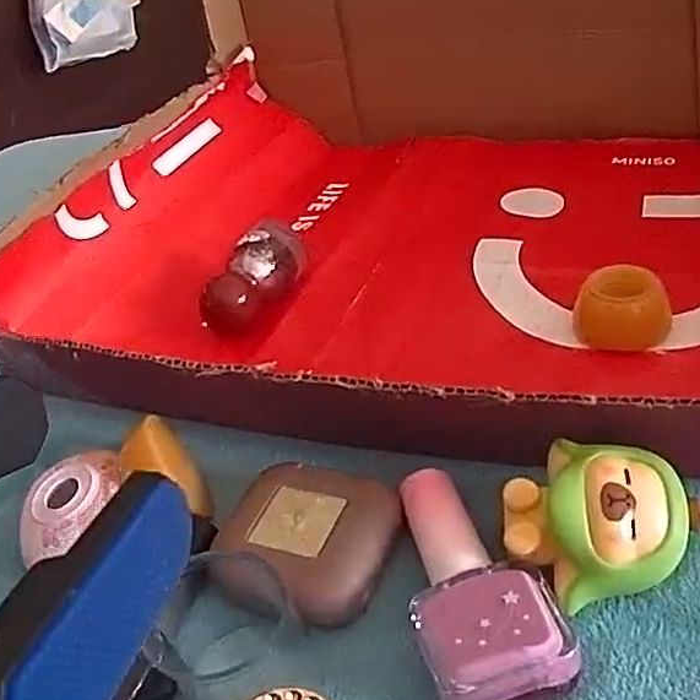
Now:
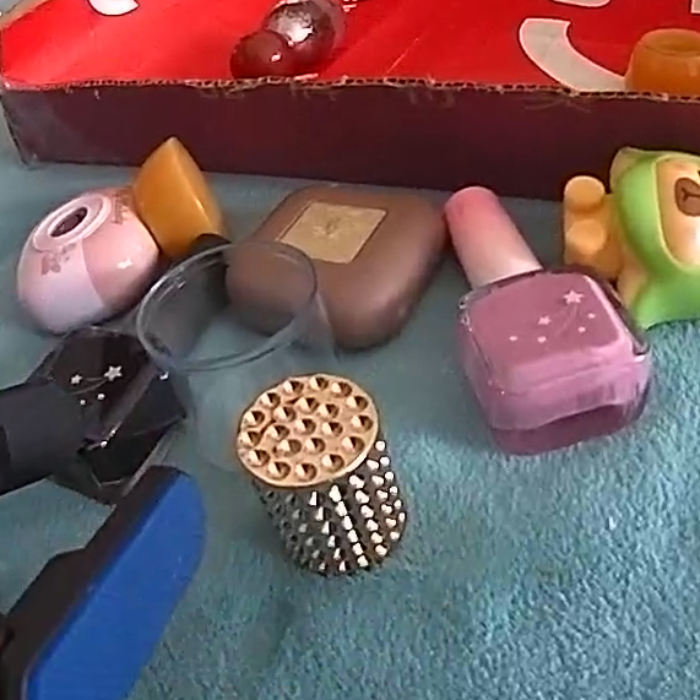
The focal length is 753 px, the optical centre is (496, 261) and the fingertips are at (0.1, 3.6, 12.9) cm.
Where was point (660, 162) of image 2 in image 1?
[589, 464]
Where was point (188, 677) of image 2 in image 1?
out of view
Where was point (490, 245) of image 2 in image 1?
[441, 537]
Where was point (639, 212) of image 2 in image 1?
[568, 522]
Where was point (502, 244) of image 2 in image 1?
[451, 535]
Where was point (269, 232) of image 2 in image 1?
[243, 520]
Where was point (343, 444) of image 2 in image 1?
out of view
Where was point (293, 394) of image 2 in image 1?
out of view
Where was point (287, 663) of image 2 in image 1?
out of view
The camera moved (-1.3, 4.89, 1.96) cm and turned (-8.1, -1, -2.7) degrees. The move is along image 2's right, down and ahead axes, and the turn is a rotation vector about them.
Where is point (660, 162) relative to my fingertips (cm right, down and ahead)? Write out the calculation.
Same point in image 1: (589, 464)
Lens distortion: small
Corrected for the turn = (589, 464) rotated by (8.1, 1, 2.7) degrees = (593, 358)
Shift in y = 358 - 162 = 196 px
Pixels from centre = 358 - 261 = 97 px
Depth = (focal length * move down - pixels from centre * move ahead) / shift = (753 * 4.89 - 97 * 1.96) / 196 = (3682.17 - 190.12) / 196 = 3492.05 / 196 = 17.8 cm
Right of the camera = (x - centre x) * depth / focal length = (660 - 496) * 17.8 / 753 = 3.9 cm
Down from the camera = (y - centre y) * depth / focal length = (162 - 261) * 17.8 / 753 = -2.3 cm
From the fingertips = (right, down, depth) - fingertips = (3.9, -2.3, 17.8) - (0.1, 3.6, 12.9) = (3.8, -5.9, 4.9) cm
Would the fingertips close on that exact spot? no
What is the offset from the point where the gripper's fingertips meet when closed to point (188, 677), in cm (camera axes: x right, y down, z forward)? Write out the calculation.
Same point in image 1: out of view, so can't triangulate
Depth by eye: about 11.2 cm
Right of the camera: about -5.5 cm
Down from the camera: about 7.5 cm
From the fingertips = (right, down, depth) - fingertips = (-5.5, 7.5, 11.2) - (0.1, 3.6, 12.9) = (-5.6, 3.9, -1.7) cm
Would the fingertips close on that exact spot? no
